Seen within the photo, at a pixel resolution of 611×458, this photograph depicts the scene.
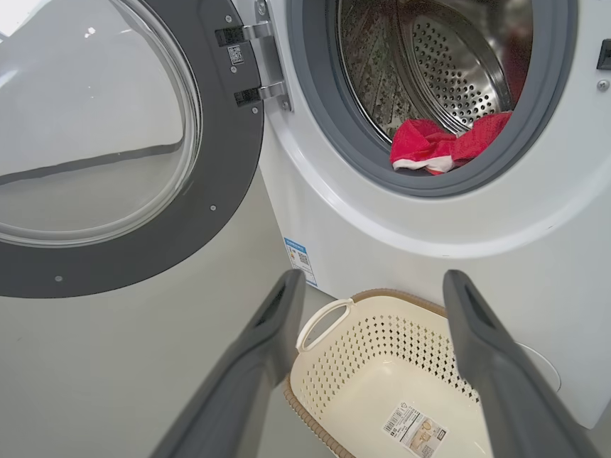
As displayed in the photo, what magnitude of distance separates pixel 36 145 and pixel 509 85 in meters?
0.697

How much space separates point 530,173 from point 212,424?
34.8cm

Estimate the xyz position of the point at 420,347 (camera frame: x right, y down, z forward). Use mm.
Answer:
(176, 183, 513)

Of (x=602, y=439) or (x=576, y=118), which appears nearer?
(x=576, y=118)

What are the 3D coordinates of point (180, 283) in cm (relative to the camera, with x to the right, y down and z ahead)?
(-28.7, 12.8, 86.6)

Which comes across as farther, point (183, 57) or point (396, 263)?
point (396, 263)

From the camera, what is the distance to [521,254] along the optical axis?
1.097 ft

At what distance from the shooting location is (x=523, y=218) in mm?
328

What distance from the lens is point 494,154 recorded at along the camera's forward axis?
0.321m

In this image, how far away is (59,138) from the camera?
0.401m

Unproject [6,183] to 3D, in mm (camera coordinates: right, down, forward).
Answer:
(-303, -47, 393)

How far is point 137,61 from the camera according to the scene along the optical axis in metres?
0.400

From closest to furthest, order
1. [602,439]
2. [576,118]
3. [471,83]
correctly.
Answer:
[576,118] < [602,439] < [471,83]

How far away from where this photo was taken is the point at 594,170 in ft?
0.843

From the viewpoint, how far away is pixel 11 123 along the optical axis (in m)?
0.375

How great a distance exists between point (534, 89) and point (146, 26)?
0.394 meters

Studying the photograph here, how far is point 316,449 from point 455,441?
189 millimetres

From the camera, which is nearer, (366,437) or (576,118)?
(576,118)

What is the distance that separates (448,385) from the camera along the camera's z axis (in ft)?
1.617

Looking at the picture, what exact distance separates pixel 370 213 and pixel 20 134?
15.92 inches

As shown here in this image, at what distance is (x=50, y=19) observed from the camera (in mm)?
355

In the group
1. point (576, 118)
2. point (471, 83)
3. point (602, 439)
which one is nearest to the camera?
point (576, 118)

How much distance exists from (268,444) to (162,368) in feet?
0.871
